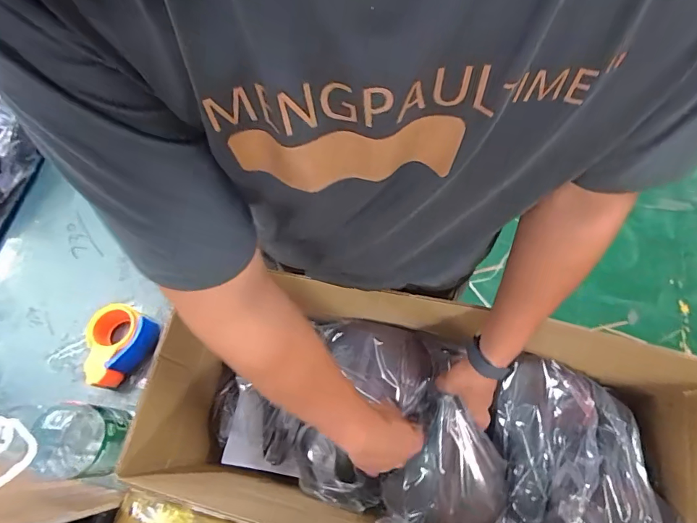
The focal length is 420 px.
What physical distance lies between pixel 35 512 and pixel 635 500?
0.804 m

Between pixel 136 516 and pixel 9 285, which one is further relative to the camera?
pixel 9 285

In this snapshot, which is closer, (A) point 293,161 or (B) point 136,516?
(A) point 293,161

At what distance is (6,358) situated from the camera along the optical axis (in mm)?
786

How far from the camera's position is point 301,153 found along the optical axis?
25.3 centimetres

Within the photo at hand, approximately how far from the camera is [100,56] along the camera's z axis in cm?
20.4

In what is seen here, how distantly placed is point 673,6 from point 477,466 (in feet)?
1.901

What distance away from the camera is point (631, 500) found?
57.6 cm

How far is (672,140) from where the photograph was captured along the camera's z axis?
12.28 inches

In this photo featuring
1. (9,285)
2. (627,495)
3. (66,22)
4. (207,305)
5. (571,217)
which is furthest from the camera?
(9,285)

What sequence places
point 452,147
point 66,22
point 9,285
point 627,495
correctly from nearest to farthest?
point 66,22 < point 452,147 < point 627,495 < point 9,285

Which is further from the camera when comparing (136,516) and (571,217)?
(136,516)

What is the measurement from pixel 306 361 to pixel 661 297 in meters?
1.600

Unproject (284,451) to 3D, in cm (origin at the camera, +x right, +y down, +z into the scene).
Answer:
(-11.3, 34.0, 72.3)

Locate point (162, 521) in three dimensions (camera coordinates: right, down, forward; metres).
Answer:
(-0.269, 0.378, 0.588)

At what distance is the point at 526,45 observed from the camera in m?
0.203

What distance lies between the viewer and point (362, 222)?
1.097 ft

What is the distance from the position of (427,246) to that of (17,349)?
0.819 m

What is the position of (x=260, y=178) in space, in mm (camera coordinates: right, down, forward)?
(-60, -55, 297)

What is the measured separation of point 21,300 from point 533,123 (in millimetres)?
951

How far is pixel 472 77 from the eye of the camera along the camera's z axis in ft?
0.727

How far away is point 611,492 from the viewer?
573mm

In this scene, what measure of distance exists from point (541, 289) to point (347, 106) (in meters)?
0.337
